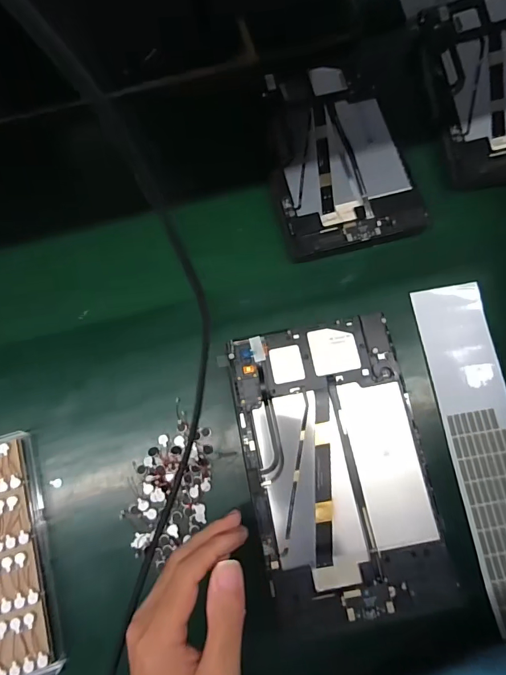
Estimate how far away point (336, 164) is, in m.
0.447
